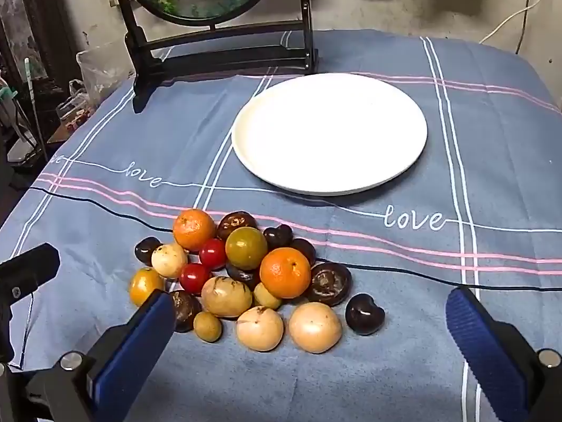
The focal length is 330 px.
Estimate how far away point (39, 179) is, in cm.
43.3
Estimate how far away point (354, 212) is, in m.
0.358
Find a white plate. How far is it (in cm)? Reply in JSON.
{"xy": [320, 134], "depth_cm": 44.4}
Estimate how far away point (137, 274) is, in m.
0.288
